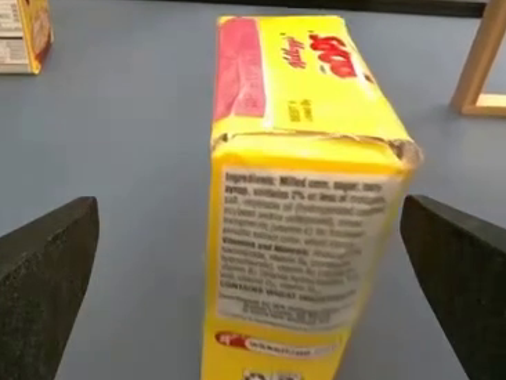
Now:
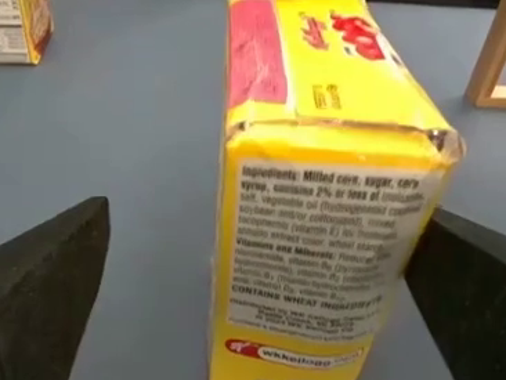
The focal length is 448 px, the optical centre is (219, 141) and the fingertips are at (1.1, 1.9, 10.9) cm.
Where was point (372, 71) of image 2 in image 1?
[343, 87]
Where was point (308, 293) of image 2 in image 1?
[288, 287]
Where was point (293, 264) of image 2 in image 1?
[273, 260]
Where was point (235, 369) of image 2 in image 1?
[225, 360]
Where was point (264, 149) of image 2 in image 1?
[244, 158]
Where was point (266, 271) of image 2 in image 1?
[249, 267]
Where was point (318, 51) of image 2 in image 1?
[296, 70]
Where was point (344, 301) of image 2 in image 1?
[321, 295]
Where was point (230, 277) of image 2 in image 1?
[217, 273]
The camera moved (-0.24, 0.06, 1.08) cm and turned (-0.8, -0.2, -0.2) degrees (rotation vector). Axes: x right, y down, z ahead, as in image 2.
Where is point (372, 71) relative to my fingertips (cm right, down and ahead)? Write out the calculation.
Same point in image 1: (343, 87)
Lens distortion: small
Without the rotation = (343, 87) rotated by (0.8, 0.2, 0.2) degrees = (345, 81)
Parallax in x = 345 − 372 = -27 px
Pixels from centre = 345 − 219 = 126 px
Depth = (focal length × move right − pixels from centre × move ahead) / parallax = (448 × (-0.24) − 126 × 1.08) / (-27) = (-107.52 − 136.08) / (-27) = -243.6 / (-27) = 9.0 cm
Right of the camera = (x − centre x) × depth / focal length = (372 − 219) × 9.0 / 448 = 3.1 cm
Down from the camera = (y − centre y) × depth / focal length = (71 − 141) × 9.0 / 448 = -1.4 cm
From the fingertips = (right, down, depth) − fingertips = (3.1, -1.4, 9.0) − (1.1, 1.9, 10.9) = (2.0, -3.3, -1.9) cm
Would closing now pinch that exact spot? no
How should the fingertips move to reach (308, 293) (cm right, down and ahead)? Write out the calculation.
Same point in image 1: (288, 287)
Lens distortion: small
Without the rotation = (288, 287) rotated by (0.8, 0.2, 0.2) degrees = (289, 280)
Parallax in x = 289 − 308 = -19 px
Pixels from centre = 289 − 219 = 70 px
Depth = (focal length × move right − pixels from centre × move ahead) / parallax = (448 × (-0.24) − 70 × 1.08) / (-19) = (-107.52 − 75.6) / (-19) = -183.12 / (-19) = 9.6 cm
Right of the camera = (x − centre x) × depth / focal length = (308 − 219) × 9.6 / 448 = 1.9 cm
Down from the camera = (y − centre y) × depth / focal length = (293 − 141) × 9.6 / 448 = 3.3 cm
From the fingertips = (right, down, depth) − fingertips = (1.9, 3.3, 9.6) − (1.1, 1.9, 10.9) = (0.8, 1.4, -1.3) cm
Would closing now pinch that exact spot? yes
